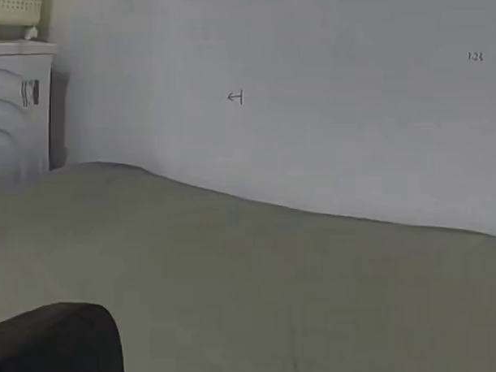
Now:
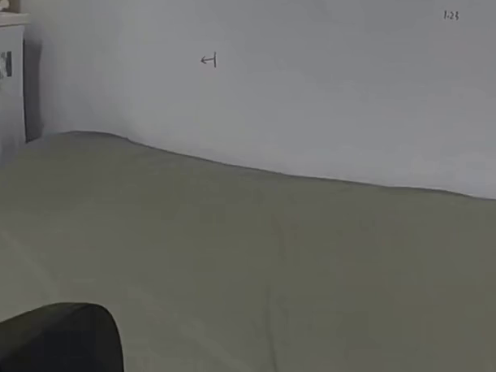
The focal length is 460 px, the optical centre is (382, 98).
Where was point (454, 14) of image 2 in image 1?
[478, 55]
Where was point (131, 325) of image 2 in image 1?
[154, 351]
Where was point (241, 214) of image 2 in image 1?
[266, 248]
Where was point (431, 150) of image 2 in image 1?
[455, 190]
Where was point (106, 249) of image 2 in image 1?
[130, 277]
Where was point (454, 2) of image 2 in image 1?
[478, 43]
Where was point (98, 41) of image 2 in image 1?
[126, 74]
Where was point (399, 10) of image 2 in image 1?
[425, 51]
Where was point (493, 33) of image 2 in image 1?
out of view
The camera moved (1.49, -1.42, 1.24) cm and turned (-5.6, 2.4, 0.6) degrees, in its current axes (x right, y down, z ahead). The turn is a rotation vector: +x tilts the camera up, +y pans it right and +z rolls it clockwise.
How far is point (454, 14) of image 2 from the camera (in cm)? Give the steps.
Same point in image 1: (478, 55)
Lens distortion: small
Without the rotation = (478, 55) rotated by (5.6, -2.4, -0.6) degrees = (459, 9)
Disparity in x = 459 - 454 = 5 px, too small to triangulate
Estimated depth ≈ 119.1 cm
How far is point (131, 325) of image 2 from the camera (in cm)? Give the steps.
Same point in image 1: (154, 351)
Lens distortion: too large to triangulate
Estimated depth ≈ 49.8 cm
